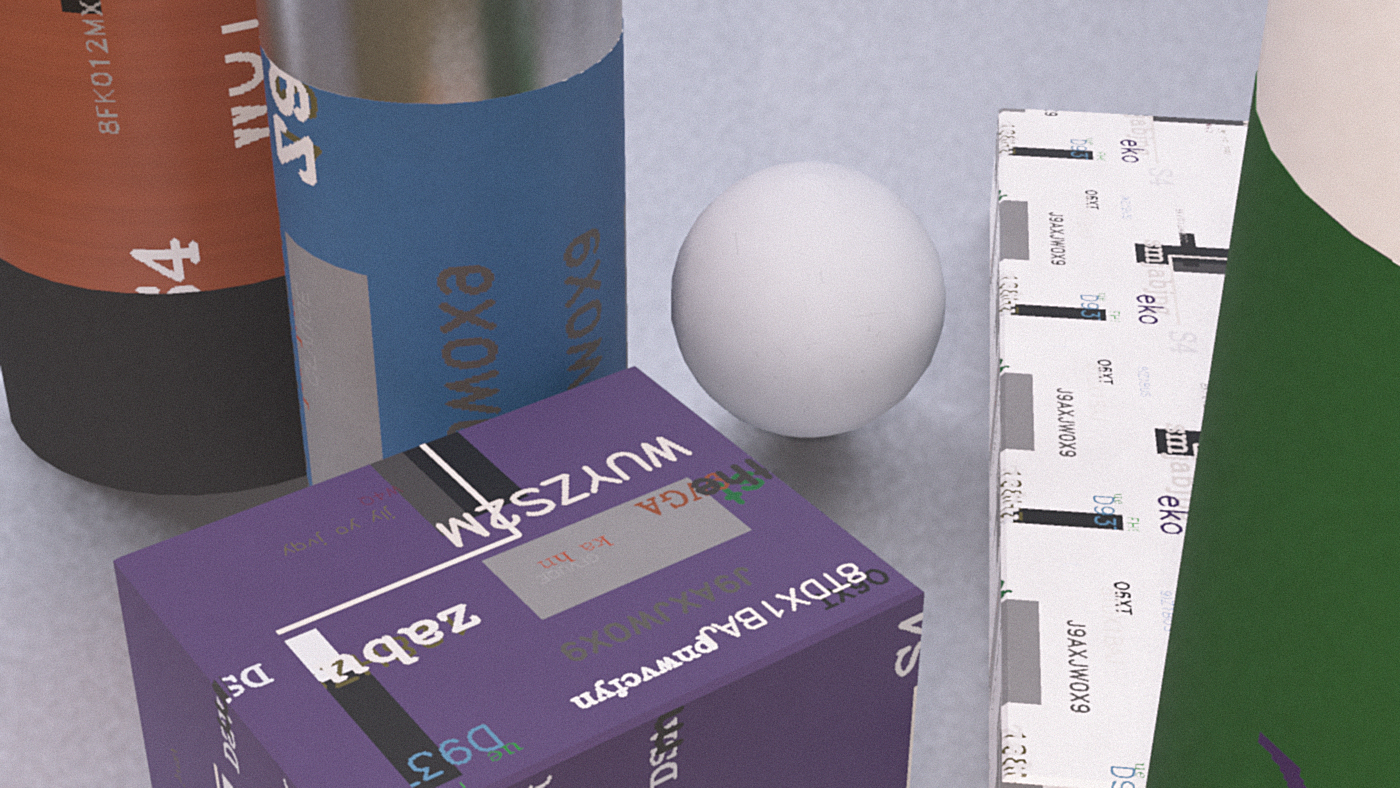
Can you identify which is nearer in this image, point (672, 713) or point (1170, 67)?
point (672, 713)

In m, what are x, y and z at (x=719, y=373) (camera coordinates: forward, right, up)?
(0.379, 0.003, 0.003)

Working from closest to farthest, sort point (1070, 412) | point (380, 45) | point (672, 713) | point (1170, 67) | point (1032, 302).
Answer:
point (672, 713) → point (380, 45) → point (1070, 412) → point (1032, 302) → point (1170, 67)

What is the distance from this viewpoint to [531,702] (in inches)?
10.54

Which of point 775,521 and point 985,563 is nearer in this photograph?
point 775,521

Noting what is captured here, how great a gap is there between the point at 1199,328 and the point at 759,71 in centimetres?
17.2

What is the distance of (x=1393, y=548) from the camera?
0.16 meters

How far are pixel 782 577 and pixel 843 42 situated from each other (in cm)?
27.5

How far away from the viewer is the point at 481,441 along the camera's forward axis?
1.029ft

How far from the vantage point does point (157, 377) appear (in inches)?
14.56

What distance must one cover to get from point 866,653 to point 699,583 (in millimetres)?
23

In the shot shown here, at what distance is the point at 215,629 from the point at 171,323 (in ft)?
0.32

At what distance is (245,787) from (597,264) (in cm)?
9.3

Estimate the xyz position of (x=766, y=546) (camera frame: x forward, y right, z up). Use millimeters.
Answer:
(294, 9, -20)

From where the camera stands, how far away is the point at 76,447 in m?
0.38

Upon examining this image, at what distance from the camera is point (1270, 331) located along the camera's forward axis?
0.545 feet

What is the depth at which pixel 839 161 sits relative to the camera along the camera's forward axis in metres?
0.49

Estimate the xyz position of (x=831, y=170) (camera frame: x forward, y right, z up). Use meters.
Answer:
(0.382, 0.022, 0.038)

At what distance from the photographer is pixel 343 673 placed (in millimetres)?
272

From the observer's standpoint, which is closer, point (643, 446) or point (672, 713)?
point (672, 713)

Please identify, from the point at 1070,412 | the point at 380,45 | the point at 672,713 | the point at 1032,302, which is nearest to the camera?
the point at 672,713

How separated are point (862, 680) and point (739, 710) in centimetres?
2.0

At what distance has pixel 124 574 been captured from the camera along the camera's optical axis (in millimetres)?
289
